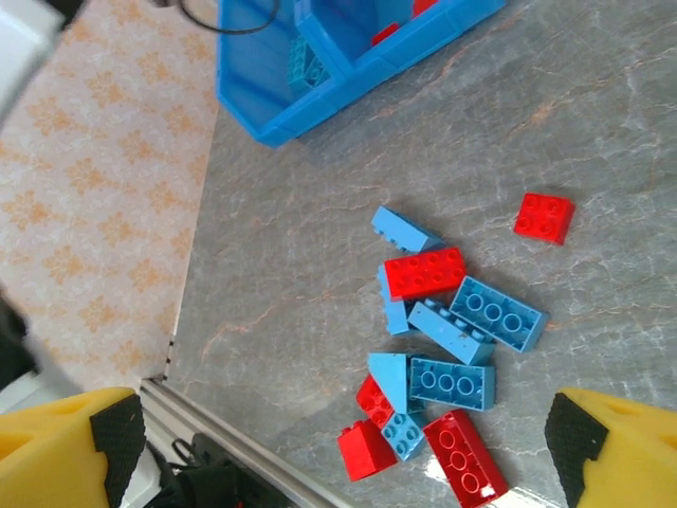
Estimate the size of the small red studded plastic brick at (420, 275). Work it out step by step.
Actual span: about 6.2 cm
Edges: (389, 282), (463, 266)
Span in the image = sqrt((463 - 389)^2 + (282 - 266)^2) = 76 px
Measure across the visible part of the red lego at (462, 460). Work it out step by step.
Actual span: about 3.6 cm
Edges: (444, 470), (485, 449)
Span in the image = sqrt((485 - 444)^2 + (470 - 449)^2) = 46 px
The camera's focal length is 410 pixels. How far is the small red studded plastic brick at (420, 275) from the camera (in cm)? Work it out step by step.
Depth = focal length * actual span / span in the image = 410 * 6.2 / 76 = 33.4 cm
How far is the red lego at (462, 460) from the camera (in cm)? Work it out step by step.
Depth = focal length * actual span / span in the image = 410 * 3.6 / 46 = 32.1 cm
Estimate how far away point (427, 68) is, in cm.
41.8
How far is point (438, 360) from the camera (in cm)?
32.9
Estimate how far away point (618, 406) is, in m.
0.08
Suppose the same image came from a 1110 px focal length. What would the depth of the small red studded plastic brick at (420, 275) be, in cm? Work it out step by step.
Depth = focal length * actual span / span in the image = 1110 * 6.2 / 76 = 90.6 cm
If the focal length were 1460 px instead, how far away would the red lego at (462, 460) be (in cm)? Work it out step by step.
Depth = focal length * actual span / span in the image = 1460 * 3.6 / 46 = 114.3 cm
